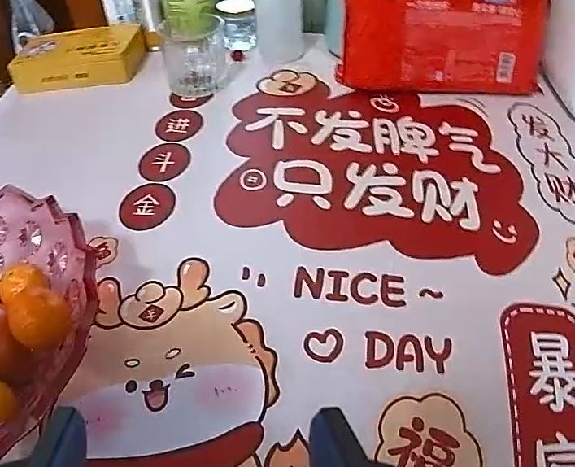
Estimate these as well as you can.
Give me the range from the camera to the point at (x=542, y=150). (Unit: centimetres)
about 54.9 centimetres
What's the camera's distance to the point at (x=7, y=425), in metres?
about 0.266 metres
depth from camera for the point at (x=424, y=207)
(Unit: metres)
about 0.472 metres
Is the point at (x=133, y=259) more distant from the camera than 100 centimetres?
nope
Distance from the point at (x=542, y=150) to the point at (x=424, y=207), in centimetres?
about 21.4 centimetres
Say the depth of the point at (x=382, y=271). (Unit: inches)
about 16.5 inches
